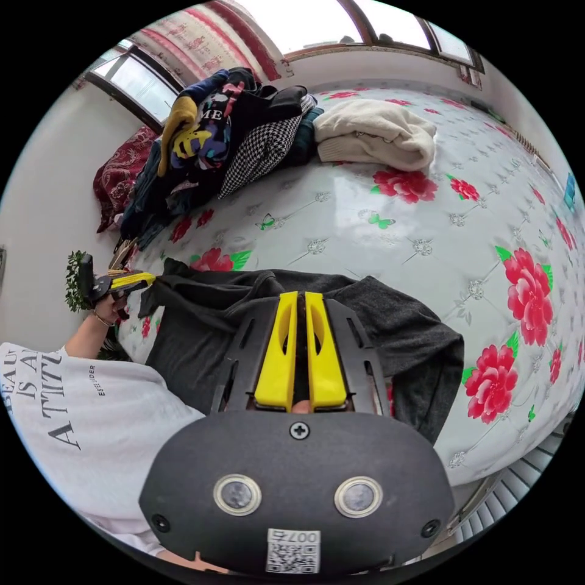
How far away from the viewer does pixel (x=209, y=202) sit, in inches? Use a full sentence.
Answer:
Pixel (x=209, y=202) sits 19.6 in from the camera.
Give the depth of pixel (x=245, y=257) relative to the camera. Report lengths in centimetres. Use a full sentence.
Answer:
Measured from the camera, pixel (x=245, y=257) is 33.9 cm away.
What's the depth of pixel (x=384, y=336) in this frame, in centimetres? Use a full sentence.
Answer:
Pixel (x=384, y=336) has a depth from the camera of 19.3 cm.
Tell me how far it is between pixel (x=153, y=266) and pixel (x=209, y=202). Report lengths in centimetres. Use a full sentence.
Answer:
The Euclidean distance from pixel (x=153, y=266) to pixel (x=209, y=202) measures 34.2 cm.
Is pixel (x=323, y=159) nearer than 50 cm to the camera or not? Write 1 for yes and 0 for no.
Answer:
1
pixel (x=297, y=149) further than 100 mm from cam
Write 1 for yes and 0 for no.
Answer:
1
